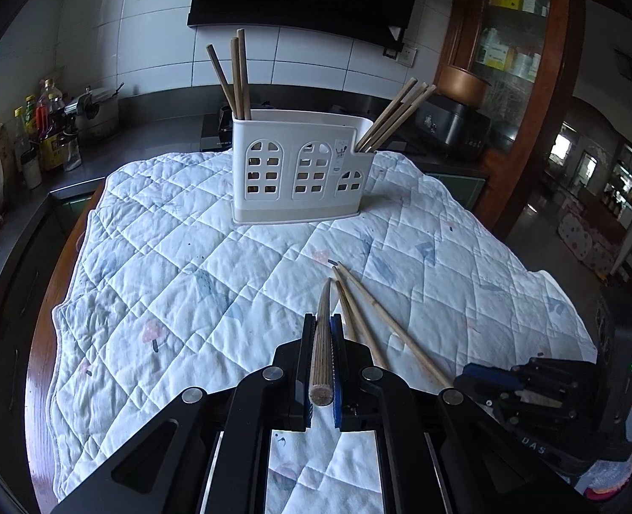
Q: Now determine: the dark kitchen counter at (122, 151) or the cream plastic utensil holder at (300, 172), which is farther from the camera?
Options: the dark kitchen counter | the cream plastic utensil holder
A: the dark kitchen counter
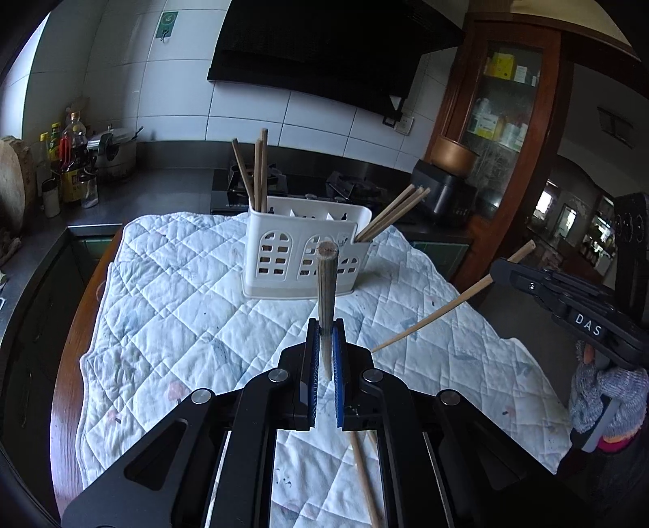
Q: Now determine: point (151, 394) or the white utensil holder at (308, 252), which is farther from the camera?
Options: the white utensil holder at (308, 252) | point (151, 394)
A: the white utensil holder at (308, 252)
